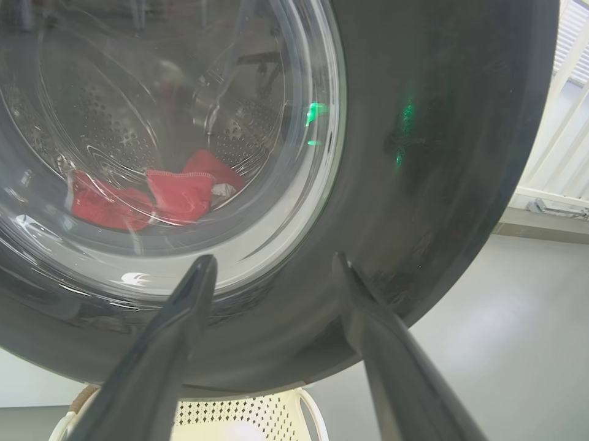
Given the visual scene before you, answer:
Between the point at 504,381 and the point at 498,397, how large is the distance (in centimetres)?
6.3

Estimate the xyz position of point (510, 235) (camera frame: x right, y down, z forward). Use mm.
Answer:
(1094, 77, 1580)

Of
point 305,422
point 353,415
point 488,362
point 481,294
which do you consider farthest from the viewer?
point 481,294

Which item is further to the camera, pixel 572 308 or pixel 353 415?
pixel 572 308

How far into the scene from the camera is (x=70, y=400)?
0.406m

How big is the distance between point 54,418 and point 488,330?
1.020 meters

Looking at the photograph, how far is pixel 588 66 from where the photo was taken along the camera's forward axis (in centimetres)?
132.6

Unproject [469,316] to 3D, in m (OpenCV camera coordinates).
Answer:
(0.514, 0.284, 0.919)

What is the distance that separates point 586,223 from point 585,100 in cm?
80.4

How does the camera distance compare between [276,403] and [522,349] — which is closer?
[276,403]

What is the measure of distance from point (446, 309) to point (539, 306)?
40.6 cm

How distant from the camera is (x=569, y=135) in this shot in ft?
4.970

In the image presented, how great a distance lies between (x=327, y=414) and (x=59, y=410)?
43.1 cm

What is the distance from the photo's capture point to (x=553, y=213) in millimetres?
1789

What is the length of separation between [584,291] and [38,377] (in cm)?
171.7

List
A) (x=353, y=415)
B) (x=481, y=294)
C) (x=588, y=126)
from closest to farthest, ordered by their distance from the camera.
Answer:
1. (x=353, y=415)
2. (x=481, y=294)
3. (x=588, y=126)

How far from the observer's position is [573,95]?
54.83 inches

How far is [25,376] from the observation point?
357 millimetres

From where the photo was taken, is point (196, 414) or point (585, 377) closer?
point (196, 414)

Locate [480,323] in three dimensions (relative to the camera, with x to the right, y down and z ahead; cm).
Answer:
(54.2, 30.0, 90.8)

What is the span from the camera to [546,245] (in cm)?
155.0

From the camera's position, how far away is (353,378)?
617 millimetres

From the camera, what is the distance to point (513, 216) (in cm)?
162.7
